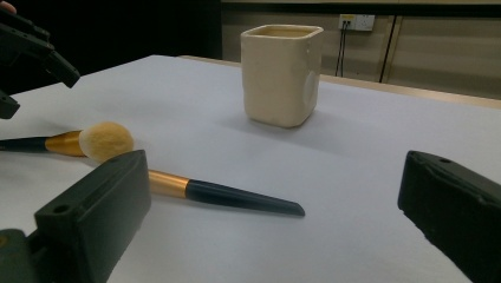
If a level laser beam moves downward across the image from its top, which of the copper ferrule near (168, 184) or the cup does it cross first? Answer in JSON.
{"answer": "the cup"}

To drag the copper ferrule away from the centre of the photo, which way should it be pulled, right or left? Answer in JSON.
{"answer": "left"}

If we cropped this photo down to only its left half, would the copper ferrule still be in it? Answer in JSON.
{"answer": "yes"}

